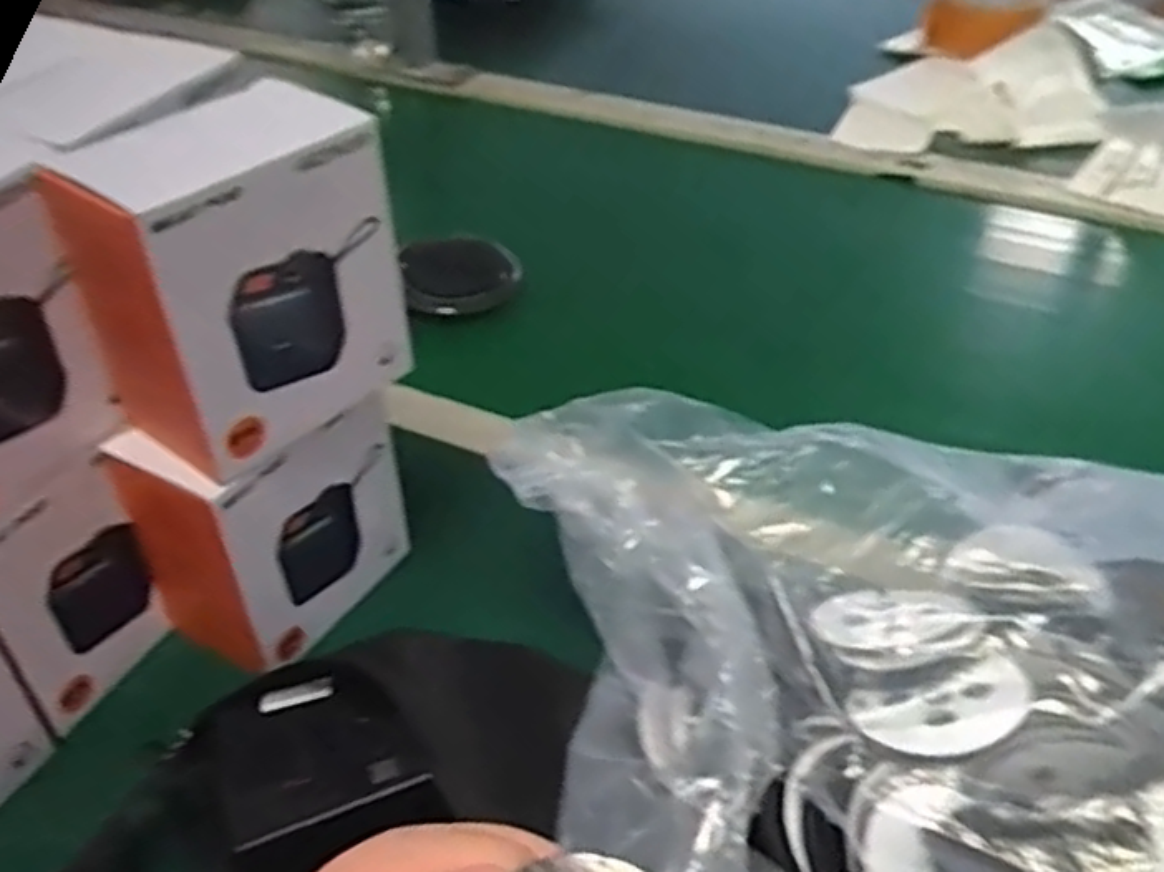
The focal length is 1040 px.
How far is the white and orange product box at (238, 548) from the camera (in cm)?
45.1
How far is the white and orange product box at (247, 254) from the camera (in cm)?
39.0
